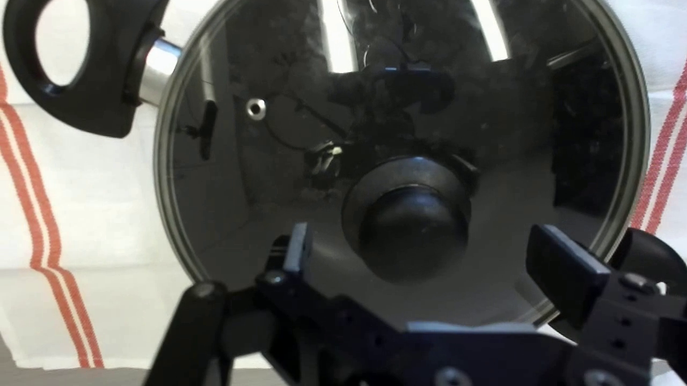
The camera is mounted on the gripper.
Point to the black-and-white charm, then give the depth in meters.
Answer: not in view
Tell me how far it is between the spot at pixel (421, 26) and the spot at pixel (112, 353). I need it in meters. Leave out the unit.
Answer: 0.412
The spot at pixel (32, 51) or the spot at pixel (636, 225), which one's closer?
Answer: spot at pixel (32, 51)
